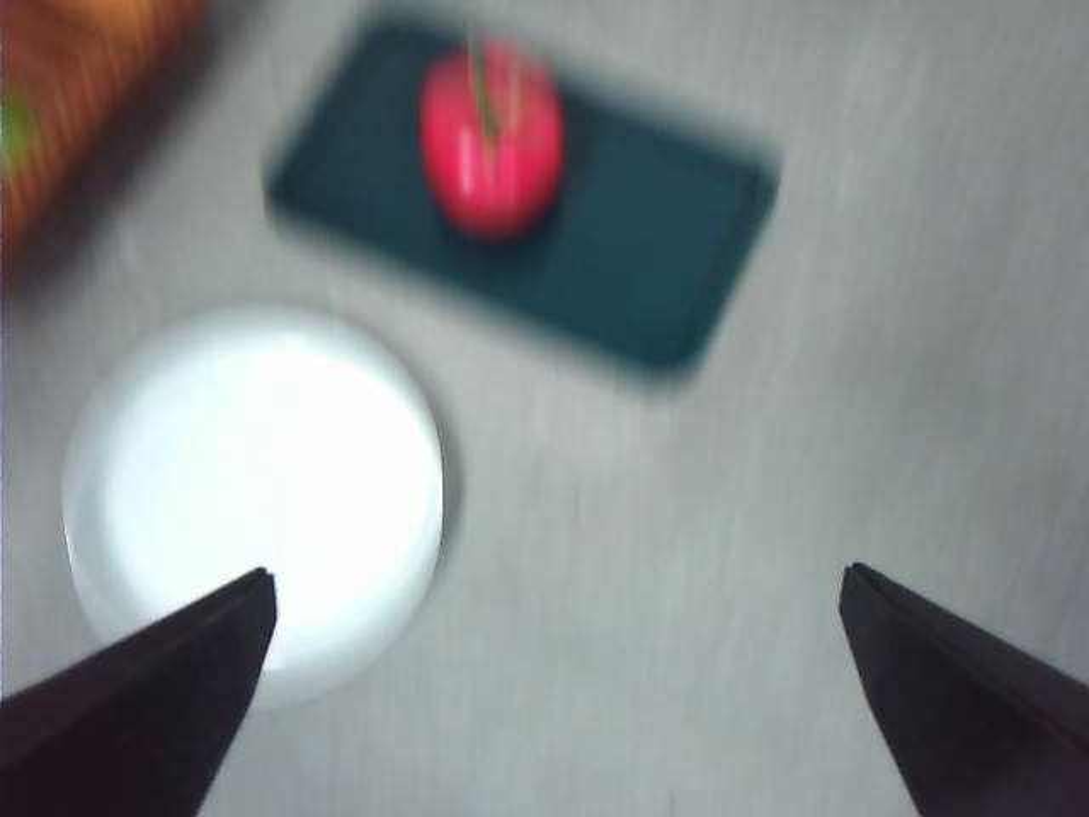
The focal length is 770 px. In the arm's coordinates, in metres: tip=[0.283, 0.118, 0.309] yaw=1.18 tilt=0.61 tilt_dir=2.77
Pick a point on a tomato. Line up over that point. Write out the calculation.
Tomato: pixel (494, 138)
Going straight down, the gripper lands at: (561, 595)
Error right in the picture ~ -0.035 m
Error up in the picture ~ 0.212 m
Picture right, in the arm's axes = (cos(yaw), sin(yaw)) = (cos(1.18), sin(1.18)) = (0.381, 0.925)
Picture up, in the arm's axes = (-sin(yaw), cos(yaw)) = (-0.925, 0.381)
Move = error right * picture right + error up * picture up = -0.035 * (0.381, 0.925) + 0.212 * (-0.925, 0.381) = (-0.209, 0.048) m
Target = tip + move = (0.283, 0.118) + (-0.209, 0.048) = (0.074, 0.166) m
Length of the move = sqrt((-0.209)**2 + 0.048**2) = 0.214 m
Lined up before moving (within 0.02 m)? 0.214 >= 0.02, so no
